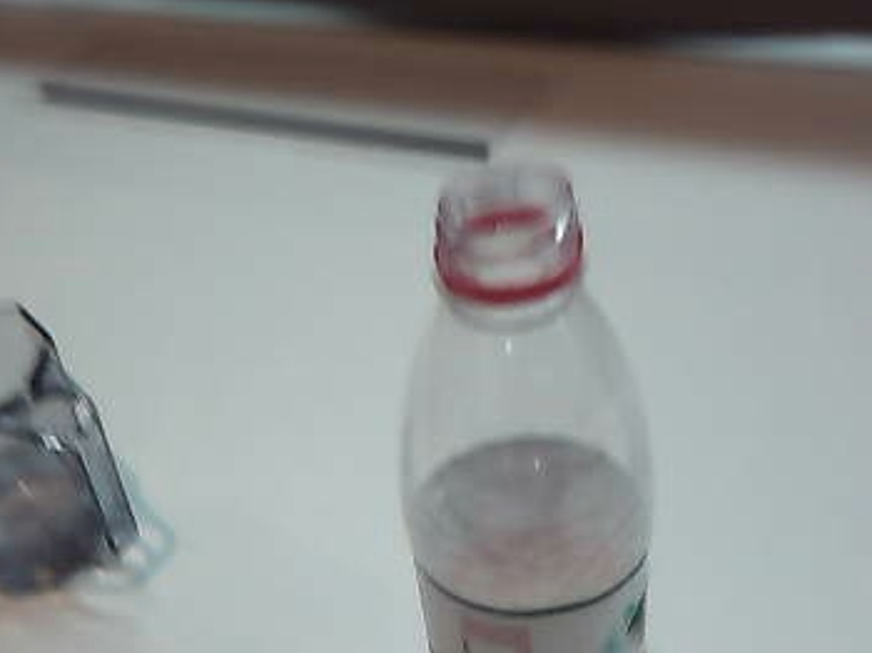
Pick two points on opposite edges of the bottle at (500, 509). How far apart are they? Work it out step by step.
True size ≈ 6.0 cm
Edges: (404, 509), (649, 509)
Size in the image = 649 - 404 = 245 px
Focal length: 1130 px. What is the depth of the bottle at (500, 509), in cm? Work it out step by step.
Depth = focal length × true size / size in the image = 1130 × 6.0 / 245 = 27.7 cm
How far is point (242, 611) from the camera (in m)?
0.470
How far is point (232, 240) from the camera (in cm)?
67.3
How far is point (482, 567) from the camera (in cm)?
28.1
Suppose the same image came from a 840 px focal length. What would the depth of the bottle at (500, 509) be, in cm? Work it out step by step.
Depth = focal length × true size / size in the image = 840 × 6.0 / 245 = 20.6 cm
